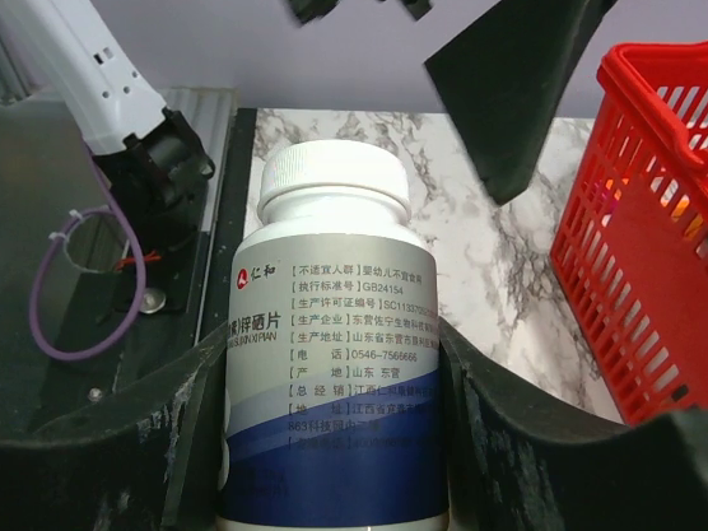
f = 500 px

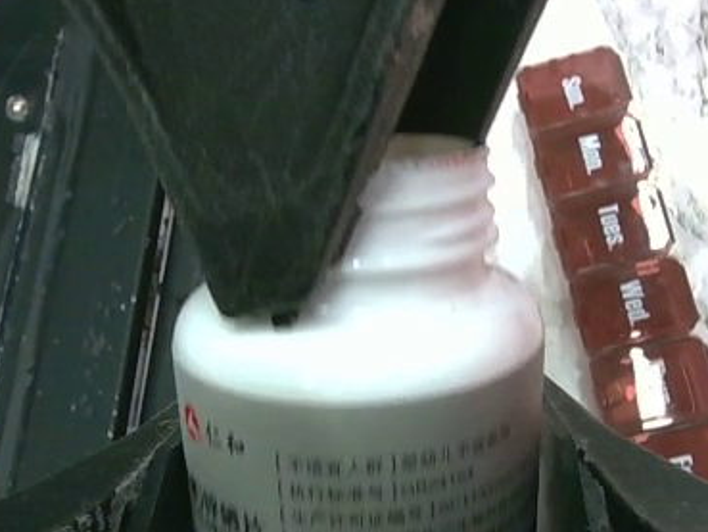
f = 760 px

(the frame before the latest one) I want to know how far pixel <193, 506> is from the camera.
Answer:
9.6 centimetres
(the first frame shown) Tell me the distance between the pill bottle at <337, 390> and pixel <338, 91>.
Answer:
70.6 centimetres
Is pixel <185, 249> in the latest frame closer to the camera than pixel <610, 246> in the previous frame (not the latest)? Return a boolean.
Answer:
true
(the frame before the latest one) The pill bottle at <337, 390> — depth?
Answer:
9.4 centimetres
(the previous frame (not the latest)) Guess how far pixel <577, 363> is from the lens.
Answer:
49.4 centimetres
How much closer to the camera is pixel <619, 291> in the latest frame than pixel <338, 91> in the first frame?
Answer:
48.9 centimetres
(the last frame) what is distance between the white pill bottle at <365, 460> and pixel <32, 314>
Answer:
28.7 centimetres
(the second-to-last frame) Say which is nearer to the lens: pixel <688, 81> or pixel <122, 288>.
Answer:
pixel <688, 81>
